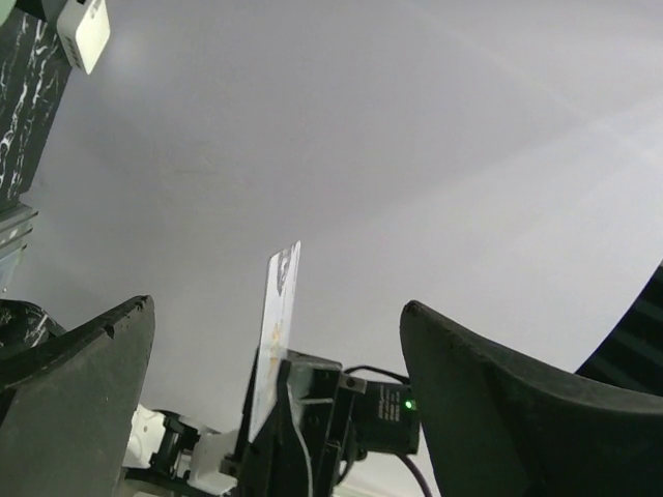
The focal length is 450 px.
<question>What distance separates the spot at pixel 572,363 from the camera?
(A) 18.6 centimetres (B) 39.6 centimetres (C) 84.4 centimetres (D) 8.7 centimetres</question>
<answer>(C) 84.4 centimetres</answer>
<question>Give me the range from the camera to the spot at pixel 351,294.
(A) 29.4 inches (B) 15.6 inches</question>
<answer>(A) 29.4 inches</answer>
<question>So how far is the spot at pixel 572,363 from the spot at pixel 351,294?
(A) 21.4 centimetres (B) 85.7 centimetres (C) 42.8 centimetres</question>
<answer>(C) 42.8 centimetres</answer>
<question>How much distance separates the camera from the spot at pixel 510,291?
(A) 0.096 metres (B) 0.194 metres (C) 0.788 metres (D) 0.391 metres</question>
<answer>(C) 0.788 metres</answer>
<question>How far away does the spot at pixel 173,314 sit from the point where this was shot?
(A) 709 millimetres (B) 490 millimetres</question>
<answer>(A) 709 millimetres</answer>
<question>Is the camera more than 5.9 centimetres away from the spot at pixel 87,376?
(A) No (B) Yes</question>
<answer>(B) Yes</answer>
